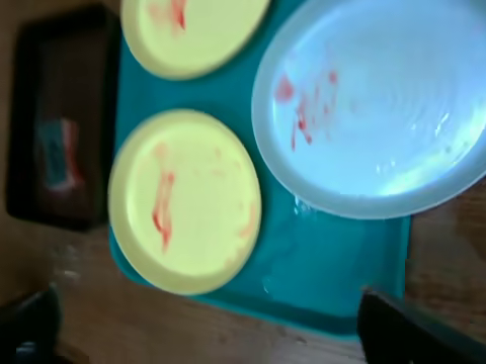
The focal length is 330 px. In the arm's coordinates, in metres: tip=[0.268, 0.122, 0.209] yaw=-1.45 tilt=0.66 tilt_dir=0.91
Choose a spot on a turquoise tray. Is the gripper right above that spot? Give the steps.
Turquoise tray: at (324, 254)
Spot straight below the gripper: (327, 226)
Offset right in the image ~ -0.002 m
Offset up in the image ~ -0.025 m
Image right, in the arm's axes = (cos(yaw), sin(yaw)) = (cos(-1.45), sin(-1.45)) = (0.121, -0.993)
Image up, in the arm's axes = (-sin(yaw), cos(yaw)) = (0.993, 0.121)
Move = offset right * image right + offset up * image up = -0.002 * (0.121, -0.993) + (-0.025) * (0.993, 0.121) = (-0.025, -0.001) m
New position = tip + move = (0.268, 0.122) + (-0.025, -0.001) = (0.243, 0.121) m
Distance to move = sqrt((-0.025)**2 + (-0.001)**2) = 0.025 m
Lined up (within 0.02 m)? 0.025 >= 0.02, so no
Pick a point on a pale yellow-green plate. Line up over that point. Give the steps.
Pale yellow-green plate: at (184, 188)
Spot straight below the gripper: (327, 226)
Offset right in the image ~ -0.146 m
Offset up in the image ~ 0.031 m
Image right, in the arm's axes = (cos(yaw), sin(yaw)) = (cos(-1.45), sin(-1.45)) = (0.121, -0.993)
Image up, in the arm's axes = (-sin(yaw), cos(yaw)) = (0.993, 0.121)
Move = offset right * image right + offset up * image up = -0.146 * (0.121, -0.993) + 0.031 * (0.993, 0.121) = (0.013, 0.149) m
New position = tip + move = (0.268, 0.122) + (0.013, 0.149) = (0.281, 0.271) m
Distance to move = sqrt(0.013**2 + 0.149**2) = 0.150 m
Lined up already (within 0.02 m)? 0.150 >= 0.02, so no
